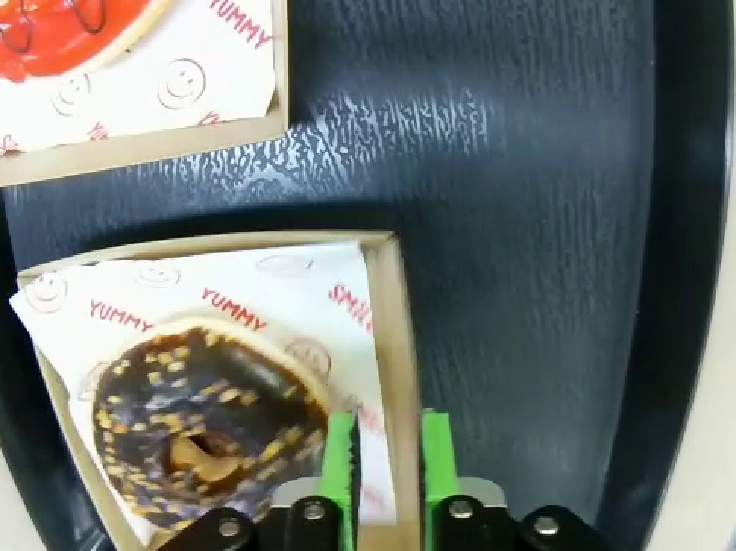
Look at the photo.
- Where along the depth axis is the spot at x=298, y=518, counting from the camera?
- Approx. 0.098 m
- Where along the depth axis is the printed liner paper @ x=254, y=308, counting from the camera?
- Approx. 0.157 m
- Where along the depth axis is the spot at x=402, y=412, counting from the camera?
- Approx. 0.169 m
